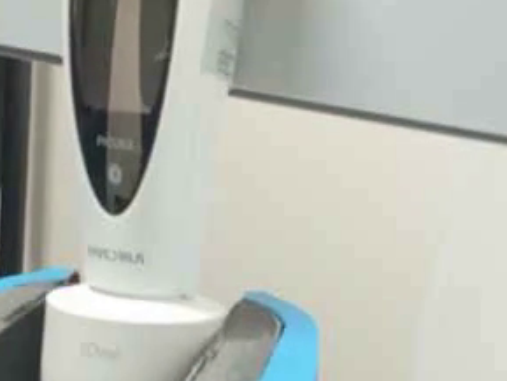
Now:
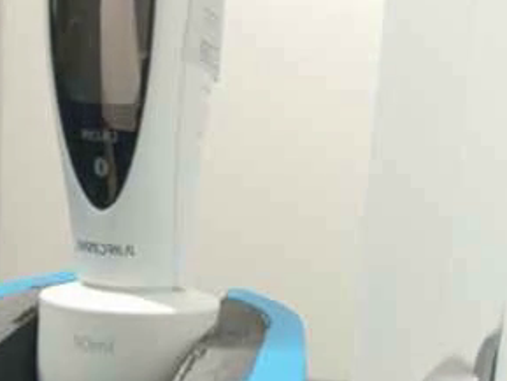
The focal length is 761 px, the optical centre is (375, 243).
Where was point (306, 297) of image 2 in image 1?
[368, 302]
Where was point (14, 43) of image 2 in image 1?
out of view
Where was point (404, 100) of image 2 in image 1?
[483, 223]
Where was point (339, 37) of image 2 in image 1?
hidden
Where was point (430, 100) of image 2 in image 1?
out of view
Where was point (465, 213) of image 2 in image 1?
out of view
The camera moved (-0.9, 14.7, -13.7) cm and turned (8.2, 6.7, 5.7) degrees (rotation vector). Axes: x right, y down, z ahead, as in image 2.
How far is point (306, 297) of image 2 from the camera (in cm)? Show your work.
Same point in image 1: (368, 302)
Lens distortion: small
Without the rotation = (368, 302) rotated by (-8.2, -6.7, -5.7) degrees = (289, 419)
Parallax in y = 419 − 297 = 122 px
Pixels from centre = 419 − 243 = 176 px
Depth = (focal length × move down − pixels from centre × move ahead) / parallax = (761 × 14.7 − 176 × (-13.7)) / 122 = (11186.7 − (-2411.2)) / 122 = 13597.9 / 122 = 111.5 cm
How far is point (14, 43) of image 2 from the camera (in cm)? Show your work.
Same point in image 1: out of view, so can't triangulate
Estimated depth ≈ 110.6 cm
